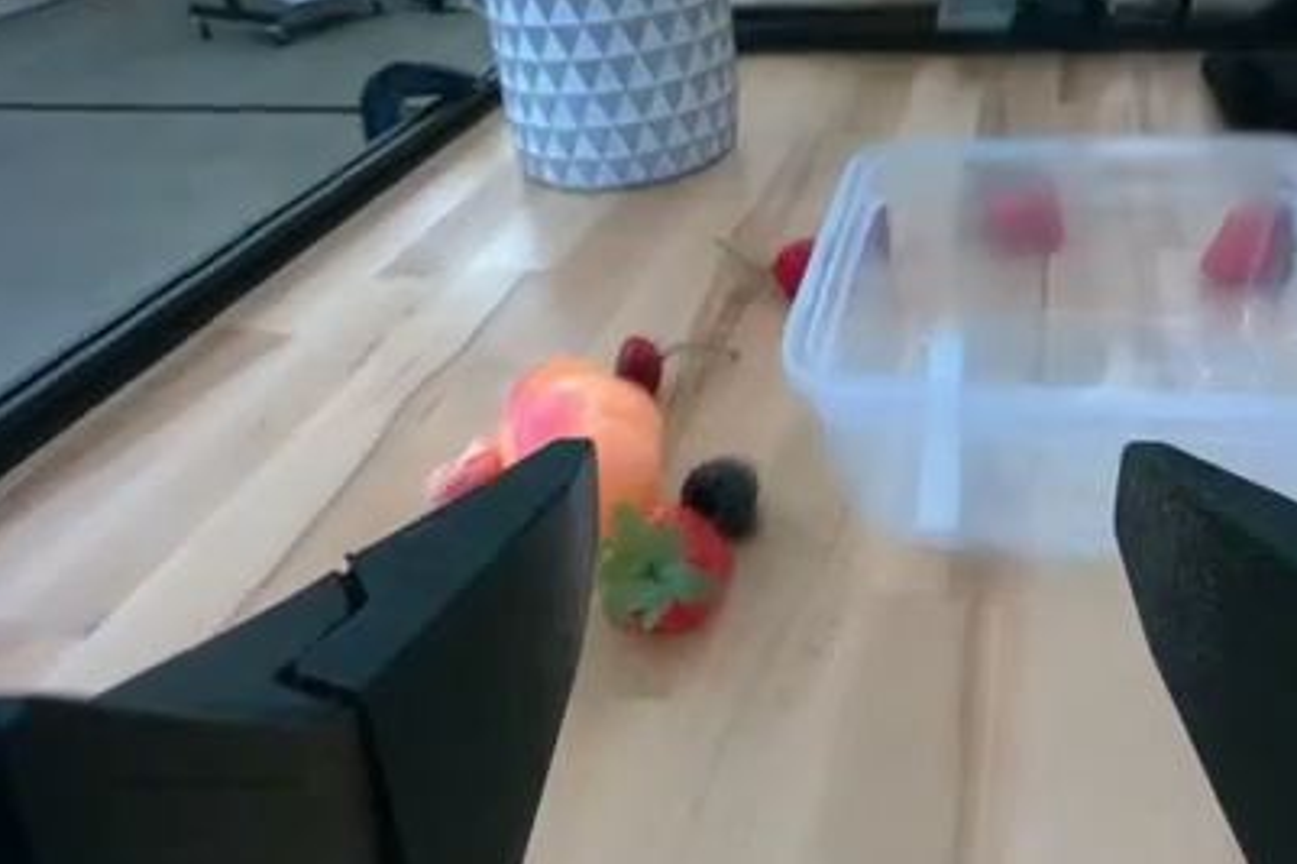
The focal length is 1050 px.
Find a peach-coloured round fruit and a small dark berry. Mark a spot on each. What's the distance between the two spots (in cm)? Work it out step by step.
Peach-coloured round fruit: at (574, 402), depth ≈ 32.5 cm
Small dark berry: at (716, 496), depth ≈ 32.3 cm
Difference in the image plane ≈ 5.3 cm
Depth difference = 32.5 - 32.3 = 0.2 cm
Total distance = √(difference in the image plane² + depth difference²) = √(5.3² + 0.2²) = 5.3 cm
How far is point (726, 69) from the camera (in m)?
0.591
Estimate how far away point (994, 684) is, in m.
0.263
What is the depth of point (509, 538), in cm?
8.1
